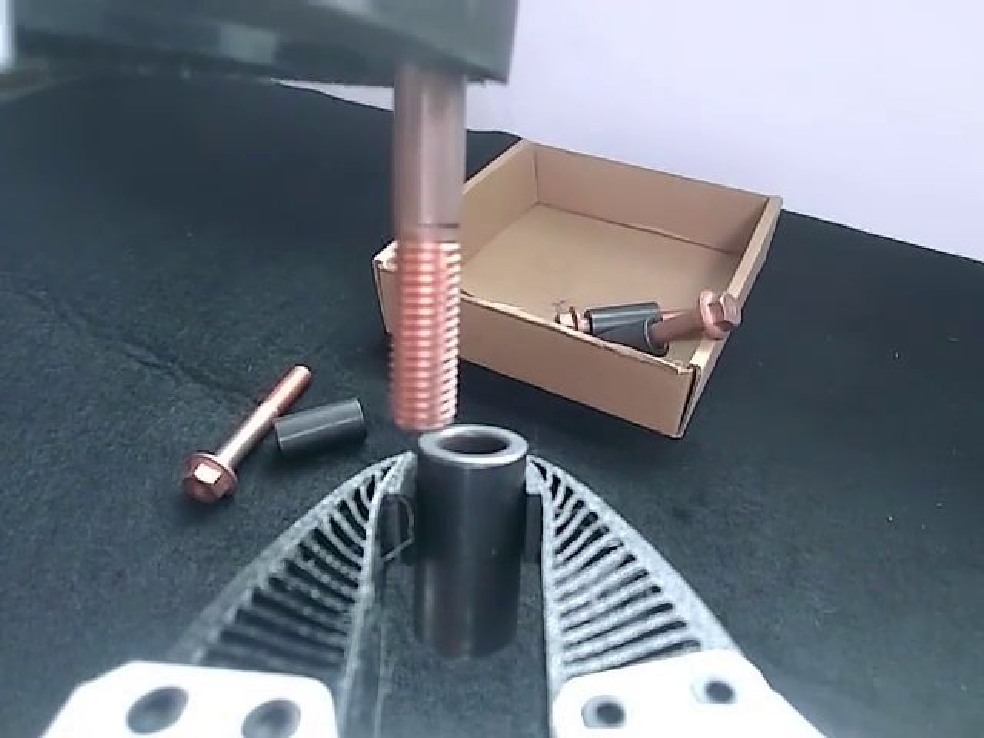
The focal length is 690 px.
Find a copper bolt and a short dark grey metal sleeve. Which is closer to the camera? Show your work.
Copper bolt: at (715, 314), depth ≈ 26.8 cm
Short dark grey metal sleeve: at (469, 465), depth ≈ 11.0 cm
Comparison: 11.0 < 26.8
Closer to the camera: short dark grey metal sleeve
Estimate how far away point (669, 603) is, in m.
0.09
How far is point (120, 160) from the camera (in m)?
0.46
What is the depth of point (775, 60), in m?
0.39
